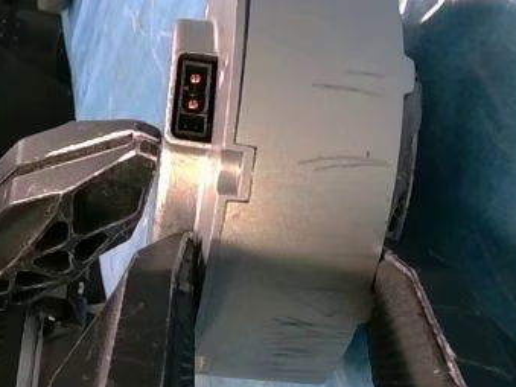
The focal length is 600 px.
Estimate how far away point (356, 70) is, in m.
0.086
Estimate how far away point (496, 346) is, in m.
0.066
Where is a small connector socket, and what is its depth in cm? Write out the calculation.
Pixel: (195, 95)
Edge pixels: (191, 140), (196, 56)
Span in the image = √((196 - 191)² + (140 - 56)²) = 84 px
Physical span ≈ 1.4 cm
Depth = focal length · physical span / span in the image = 600 · 1.4 / 84 = 10.0 cm
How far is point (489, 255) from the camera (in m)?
0.098
